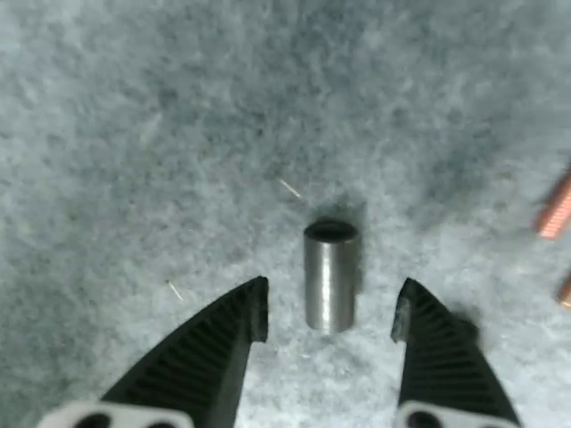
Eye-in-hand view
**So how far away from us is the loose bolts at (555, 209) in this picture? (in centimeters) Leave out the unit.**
13.8

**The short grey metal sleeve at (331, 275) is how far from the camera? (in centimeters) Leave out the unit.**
12.9

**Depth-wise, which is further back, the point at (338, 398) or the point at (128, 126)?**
point at (338, 398)

